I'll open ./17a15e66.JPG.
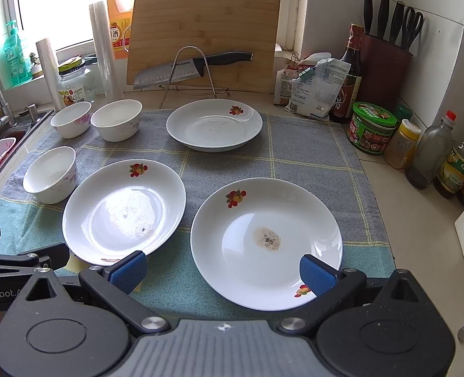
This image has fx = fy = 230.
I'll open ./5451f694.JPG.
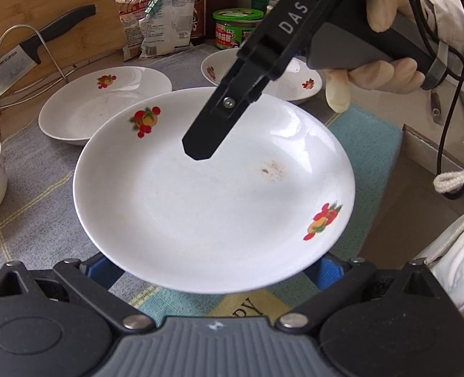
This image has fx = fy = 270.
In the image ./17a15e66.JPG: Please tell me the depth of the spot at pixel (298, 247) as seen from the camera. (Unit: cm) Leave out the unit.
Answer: 28.8
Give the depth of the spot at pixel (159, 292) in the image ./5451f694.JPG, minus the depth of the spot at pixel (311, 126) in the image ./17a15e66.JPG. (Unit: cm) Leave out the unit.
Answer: -31.7
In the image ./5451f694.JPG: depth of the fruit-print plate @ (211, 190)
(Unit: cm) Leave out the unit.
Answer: 17.7
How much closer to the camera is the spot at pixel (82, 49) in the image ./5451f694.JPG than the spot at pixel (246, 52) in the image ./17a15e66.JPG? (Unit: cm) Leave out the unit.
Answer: 10.9
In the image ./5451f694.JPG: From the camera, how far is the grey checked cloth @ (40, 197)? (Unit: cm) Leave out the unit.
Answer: 22.5
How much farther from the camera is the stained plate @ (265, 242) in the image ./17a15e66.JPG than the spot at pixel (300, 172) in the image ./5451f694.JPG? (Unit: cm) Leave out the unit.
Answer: 10.6
